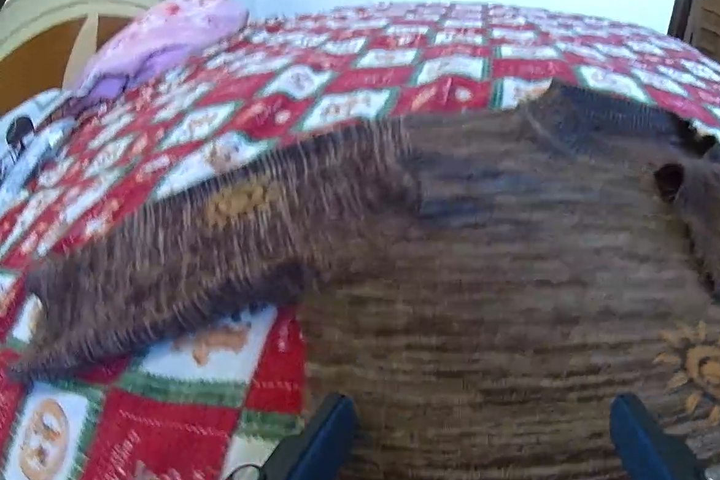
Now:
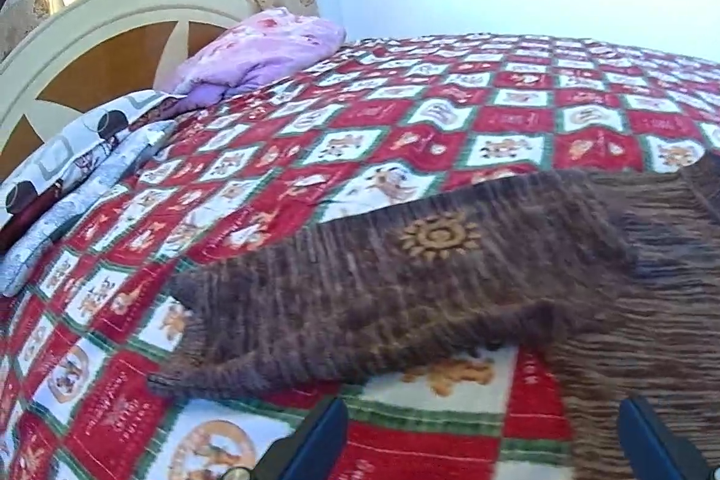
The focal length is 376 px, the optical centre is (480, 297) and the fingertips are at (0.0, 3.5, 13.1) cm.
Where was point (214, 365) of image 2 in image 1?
[45, 350]
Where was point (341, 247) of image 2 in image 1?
[158, 225]
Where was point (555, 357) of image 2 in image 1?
[302, 317]
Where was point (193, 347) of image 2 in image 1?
[40, 336]
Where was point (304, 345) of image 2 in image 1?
[97, 322]
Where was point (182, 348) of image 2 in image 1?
[34, 339]
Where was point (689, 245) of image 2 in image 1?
[507, 179]
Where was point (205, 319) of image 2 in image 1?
[46, 309]
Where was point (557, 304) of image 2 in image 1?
[310, 258]
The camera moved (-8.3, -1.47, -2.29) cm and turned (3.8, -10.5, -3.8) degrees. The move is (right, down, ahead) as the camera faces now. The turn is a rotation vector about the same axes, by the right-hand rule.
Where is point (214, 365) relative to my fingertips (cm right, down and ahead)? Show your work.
Same point in image 1: (45, 350)
Lens distortion: too large to triangulate
Depth by eye: about 16.7 cm
Right of the camera: about -14.7 cm
Down from the camera: about 3.8 cm
From the fingertips = (right, down, depth) - fingertips = (-14.7, 3.8, 16.7) - (0.0, 3.5, 13.1) = (-14.7, 0.3, 3.6) cm
Is that point where the fingertips would close? no
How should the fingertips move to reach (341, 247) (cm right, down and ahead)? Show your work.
Same point in image 1: (158, 225)
Lens distortion: too large to triangulate
Depth by eye: about 24.5 cm
Right of the camera: about -9.6 cm
Down from the camera: about -3.5 cm
From the fingertips = (right, down, depth) - fingertips = (-9.6, -3.5, 24.5) - (0.0, 3.5, 13.1) = (-9.6, -7.0, 11.4) cm
Is that point where the fingertips would close? no
